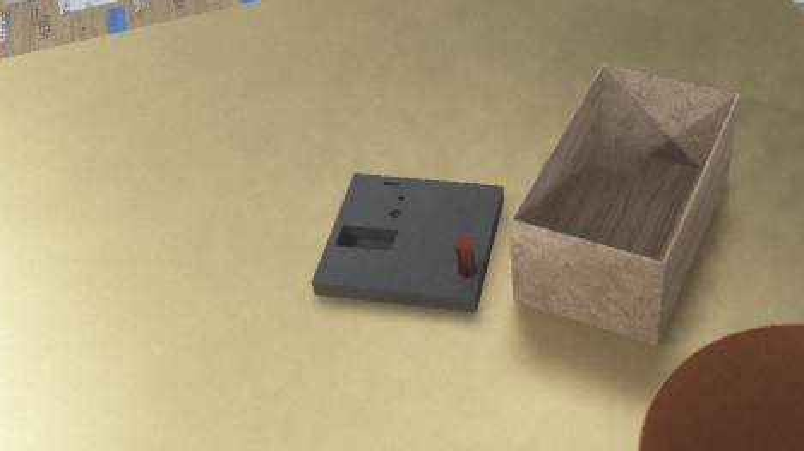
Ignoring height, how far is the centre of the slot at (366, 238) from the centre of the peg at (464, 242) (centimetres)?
9
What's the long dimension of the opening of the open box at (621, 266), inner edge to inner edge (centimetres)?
19
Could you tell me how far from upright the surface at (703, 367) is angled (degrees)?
3
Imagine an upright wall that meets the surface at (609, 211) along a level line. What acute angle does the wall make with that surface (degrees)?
90
